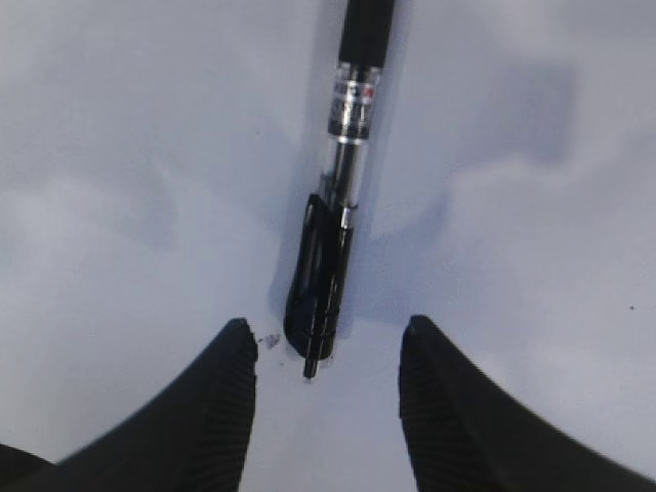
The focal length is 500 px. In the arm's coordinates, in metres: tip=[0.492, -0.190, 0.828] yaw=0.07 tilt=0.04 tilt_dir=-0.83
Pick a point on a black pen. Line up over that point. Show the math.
Black pen: pixel (318, 286)
Going straight down, the gripper lands at: (321, 276)
Error right in the image ≈ -0.001 m
Error up in the image ≈ -0.003 m
Image right, in the arm's axes = (cos(yaw), sin(yaw)) = (cos(0.07), sin(0.07)) = (0.998, 0.070)
Image up, in the arm's axes = (-sin(yaw), cos(yaw)) = (-0.070, 0.998)
Move = error right · image right + error up · image up = -0.001 · (0.998, 0.070) + (-0.003) · (-0.070, 0.998) = (-0.001, -0.003) m
New position = tip + move = (0.492, -0.190) + (-0.001, -0.003) = (0.491, -0.193) m
Distance to move = √((-0.001)² + (-0.003)²) = 0.003 m
Lined up before moving (within 0.02 m)? 0.003 < 0.02, so yes
